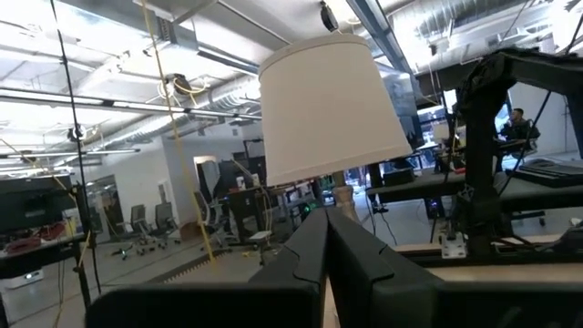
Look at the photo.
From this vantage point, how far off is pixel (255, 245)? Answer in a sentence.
In camera coordinates, pixel (255, 245) has a depth of 482.5 cm.
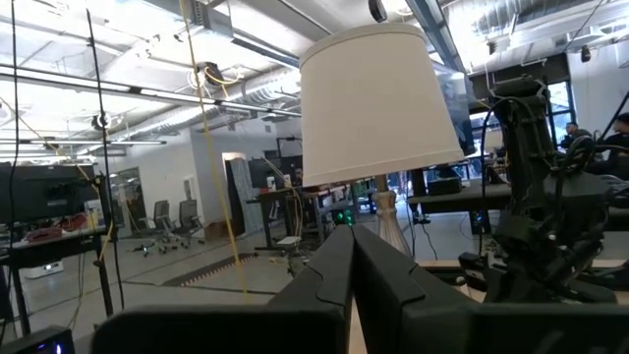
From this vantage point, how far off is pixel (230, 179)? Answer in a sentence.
In camera coordinates, pixel (230, 179) has a depth of 561.2 cm.
